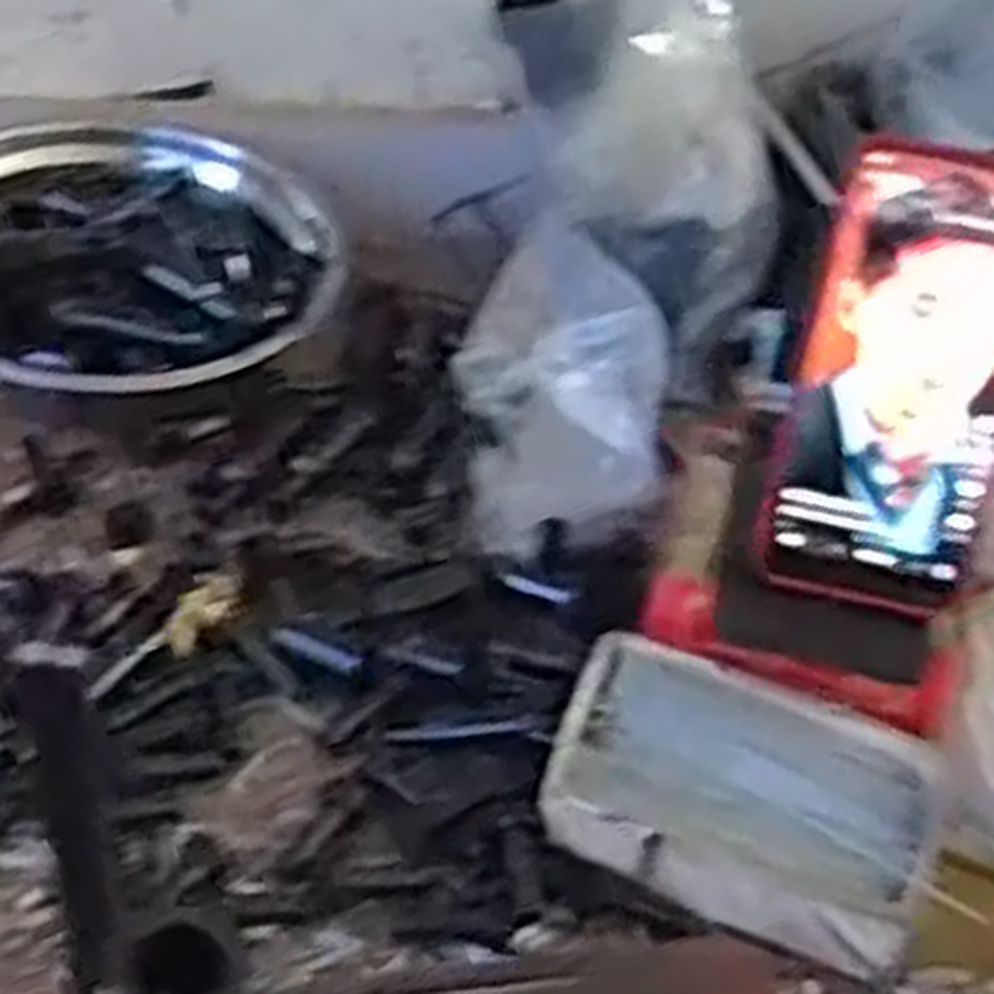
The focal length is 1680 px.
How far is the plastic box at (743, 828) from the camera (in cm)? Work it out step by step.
Endpoints: (555, 736), (927, 873)
Real span ≈ 14.0 cm
Apparent span = √((927 - 555)² + (873 - 736)²) = 396 px
Distance = focal length · real span / apparent span = 1680 · 14.0 / 396 = 59.4 cm
